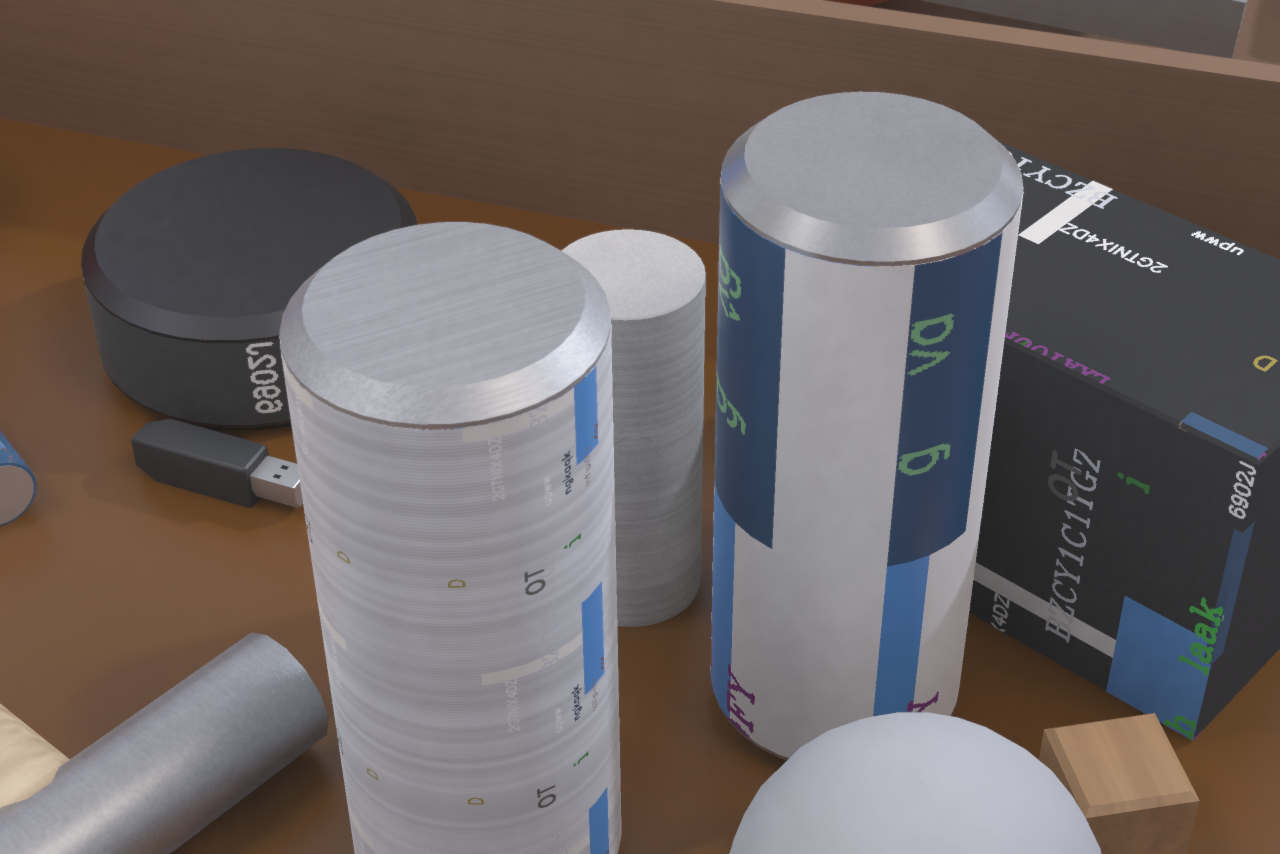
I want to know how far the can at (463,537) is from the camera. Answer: Approximately 32.5 centimeters.
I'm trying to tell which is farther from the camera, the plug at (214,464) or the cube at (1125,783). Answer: The plug is further.
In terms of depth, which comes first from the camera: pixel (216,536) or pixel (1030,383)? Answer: Pixel (1030,383) is nearer the lens.
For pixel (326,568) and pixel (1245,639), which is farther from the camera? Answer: pixel (1245,639)
